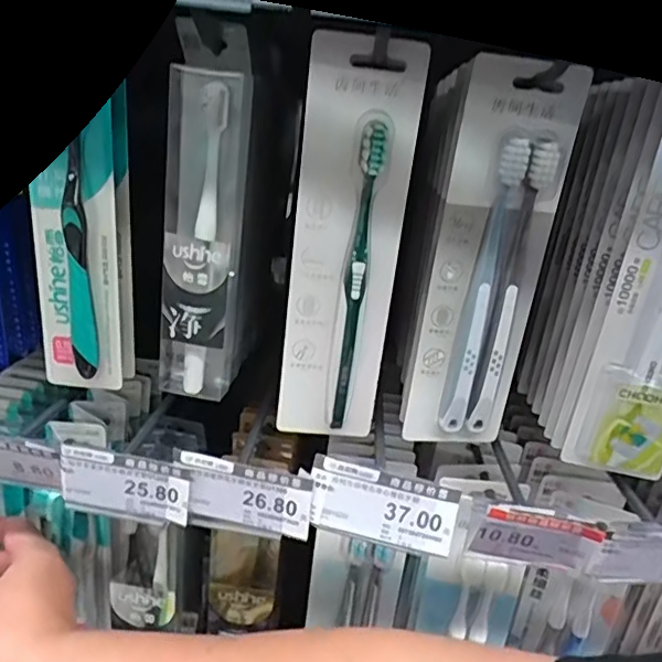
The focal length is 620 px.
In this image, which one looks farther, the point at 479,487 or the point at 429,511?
the point at 479,487

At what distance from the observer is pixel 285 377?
1.298ft

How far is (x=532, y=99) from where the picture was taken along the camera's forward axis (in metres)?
0.343

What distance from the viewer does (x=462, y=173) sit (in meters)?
0.352

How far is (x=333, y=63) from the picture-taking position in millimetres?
324

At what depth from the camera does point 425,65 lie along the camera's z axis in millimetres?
327

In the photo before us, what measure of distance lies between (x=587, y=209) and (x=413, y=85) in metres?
0.167

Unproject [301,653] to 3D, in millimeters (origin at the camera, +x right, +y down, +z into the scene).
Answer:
(-15, 162, 310)

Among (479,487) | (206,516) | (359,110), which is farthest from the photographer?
(479,487)

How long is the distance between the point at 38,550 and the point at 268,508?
19.5 centimetres

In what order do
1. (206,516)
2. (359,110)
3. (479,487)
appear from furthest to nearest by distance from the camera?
(479,487) > (206,516) > (359,110)

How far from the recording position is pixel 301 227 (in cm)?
36.0

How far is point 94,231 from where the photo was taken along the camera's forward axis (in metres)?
0.371

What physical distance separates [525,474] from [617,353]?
0.177 metres

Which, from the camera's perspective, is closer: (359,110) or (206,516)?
(359,110)

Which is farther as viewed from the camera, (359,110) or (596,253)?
(596,253)

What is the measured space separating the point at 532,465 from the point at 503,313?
0.168 m

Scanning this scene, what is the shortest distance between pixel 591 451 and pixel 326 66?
0.279 metres

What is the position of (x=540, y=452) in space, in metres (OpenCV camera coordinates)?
(0.171, 0.099, 0.503)

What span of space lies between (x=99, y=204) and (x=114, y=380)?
119mm

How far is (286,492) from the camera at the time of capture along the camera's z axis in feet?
1.171

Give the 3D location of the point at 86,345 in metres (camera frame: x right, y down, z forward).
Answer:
(-0.157, 0.010, 0.395)

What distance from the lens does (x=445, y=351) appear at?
0.395 metres
